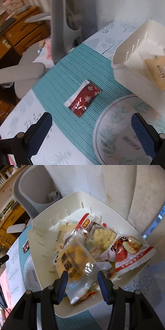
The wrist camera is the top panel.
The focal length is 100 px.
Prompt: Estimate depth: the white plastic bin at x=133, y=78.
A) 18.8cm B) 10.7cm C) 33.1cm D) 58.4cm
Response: A) 18.8cm

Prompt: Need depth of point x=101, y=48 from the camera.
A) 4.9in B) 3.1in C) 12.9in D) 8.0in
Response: C) 12.9in

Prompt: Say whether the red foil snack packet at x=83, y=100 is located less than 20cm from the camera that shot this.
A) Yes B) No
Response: B) No

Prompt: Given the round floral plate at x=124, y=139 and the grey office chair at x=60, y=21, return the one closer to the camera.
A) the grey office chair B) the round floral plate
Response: B) the round floral plate

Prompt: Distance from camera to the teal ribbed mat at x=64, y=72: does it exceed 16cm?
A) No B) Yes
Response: B) Yes

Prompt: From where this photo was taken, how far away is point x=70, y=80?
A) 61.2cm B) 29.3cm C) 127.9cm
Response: B) 29.3cm

